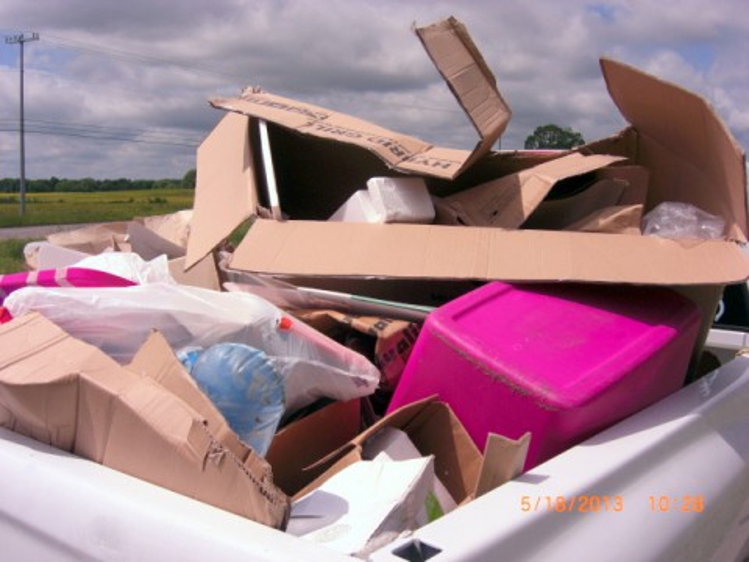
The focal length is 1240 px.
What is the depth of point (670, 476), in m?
1.929
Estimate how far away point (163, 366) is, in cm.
191.1
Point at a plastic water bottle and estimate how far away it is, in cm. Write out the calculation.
Pixel: (241, 389)
Edges: (192, 347), (275, 433)
Size in pixels = sqrt((275 - 192)^2 + (433 - 347)^2) = 120 px
Actual size ≈ 18.7 cm
Depth = focal length * actual size / size in pixels = 1240 * 18.7 / 120 = 193.2 cm
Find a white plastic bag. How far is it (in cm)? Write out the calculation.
Pixel: (130, 266)
Edges: (78, 261), (170, 273)
Size in pixels = sqrt((170 - 78)^2 + (273 - 261)^2) = 93 px
Actual size ≈ 18.8 cm
Depth = focal length * actual size / size in pixels = 1240 * 18.8 / 93 = 250.7 cm
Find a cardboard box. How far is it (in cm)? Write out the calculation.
Pixel: (426, 439)
Edges: (273, 445), (526, 451)
Size in pixels = sqrt((526 - 273)^2 + (451 - 445)^2) = 253 px
Actual size ≈ 41.7 cm
Depth = focal length * actual size / size in pixels = 1240 * 41.7 / 253 = 204.4 cm
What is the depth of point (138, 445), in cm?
176.8
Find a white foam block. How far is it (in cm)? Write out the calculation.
Pixel: (401, 200)
Edges: (367, 189), (433, 209)
Size in pixels = sqrt((433 - 367)^2 + (209 - 189)^2) = 69 px
Actual size ≈ 13.9 cm
Depth = focal length * actual size / size in pixels = 1240 * 13.9 / 69 = 249.8 cm
